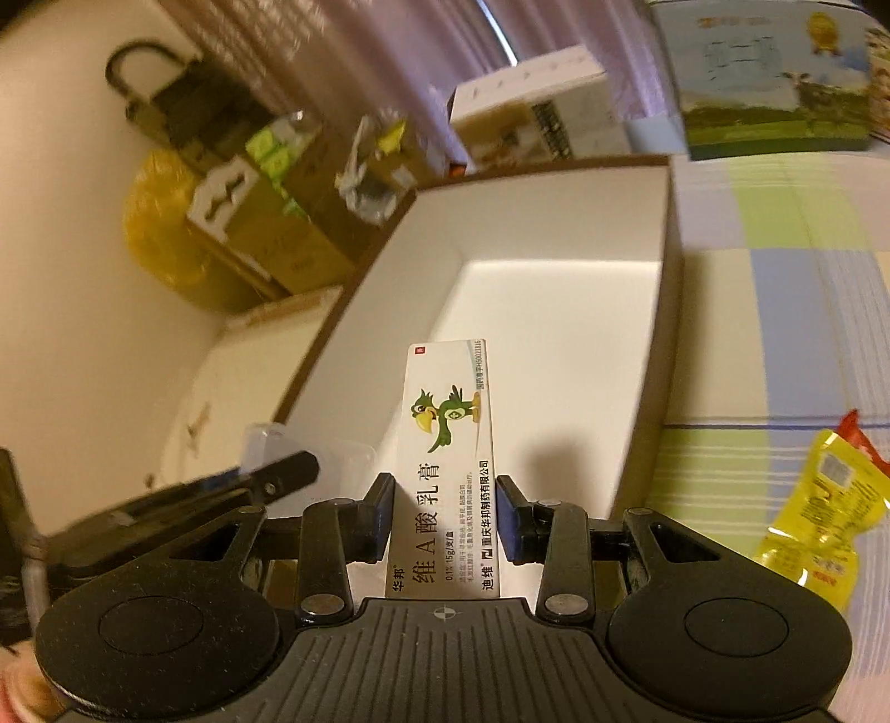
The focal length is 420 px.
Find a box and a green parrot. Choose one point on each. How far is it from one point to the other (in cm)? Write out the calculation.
Box: pixel (535, 111), depth ≈ 35.3 cm
Green parrot: pixel (424, 410), depth ≈ 15.0 cm
Gap across the image ≈ 30.7 cm
Depth gap = 35.3 − 15.0 = 20.3 cm
Straight-line distance = √(gap across the image² + depth gap²) = √(30.7² + 20.3²) = 36.8 cm
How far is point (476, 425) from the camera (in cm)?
14.3
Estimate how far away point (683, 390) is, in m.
0.278
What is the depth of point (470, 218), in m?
0.379
